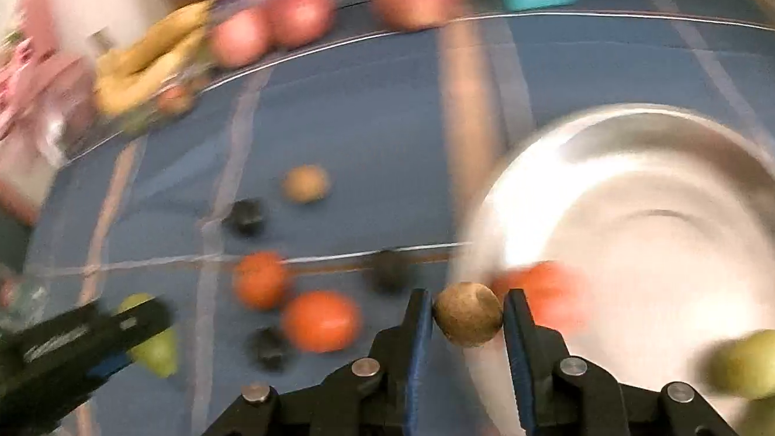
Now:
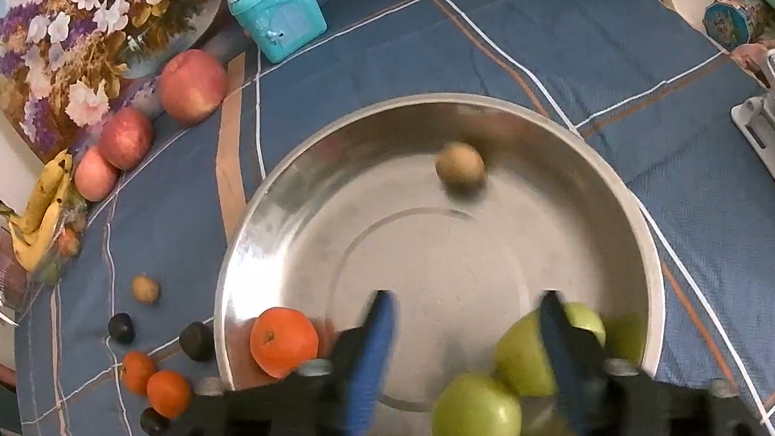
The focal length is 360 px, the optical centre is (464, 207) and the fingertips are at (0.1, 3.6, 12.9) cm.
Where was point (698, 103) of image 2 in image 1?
out of view
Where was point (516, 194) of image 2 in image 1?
[746, 230]
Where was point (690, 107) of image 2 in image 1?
out of view
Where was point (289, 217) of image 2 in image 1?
[560, 174]
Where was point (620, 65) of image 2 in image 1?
out of view
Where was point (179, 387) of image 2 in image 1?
[347, 318]
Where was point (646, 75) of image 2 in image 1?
out of view
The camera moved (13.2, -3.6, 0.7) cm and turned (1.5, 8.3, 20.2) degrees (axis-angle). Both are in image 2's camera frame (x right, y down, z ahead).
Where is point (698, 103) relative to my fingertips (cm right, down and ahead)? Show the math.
Match in image 1: out of view, so can't triangulate
Depth ≈ 22.6 cm
Right of the camera ≈ 18.0 cm
Down from the camera ≈ -8.0 cm
Offset = (right, down, depth) − fingertips = (18.0, -8.0, 22.6) − (0.1, 3.6, 12.9) = (17.9, -11.6, 9.7) cm
Would closing now pinch that exact spot? no
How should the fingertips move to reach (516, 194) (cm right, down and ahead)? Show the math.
Match in image 1: (746, 230)
Lens distortion: too large to triangulate
Depth ≈ 21.1 cm
Right of the camera = (x − centre x) × depth / focal length = (516 − 464) × 21.1 / 360 = 3.0 cm
Down from the camera = (y − centre y) × depth / focal length = (194 − 207) × 21.1 / 360 = -0.8 cm
Offset = (right, down, depth) − fingertips = (3.0, -0.8, 21.1) − (0.1, 3.6, 12.9) = (2.9, -4.4, 8.2) cm
Would closing now pinch that exact spot? no
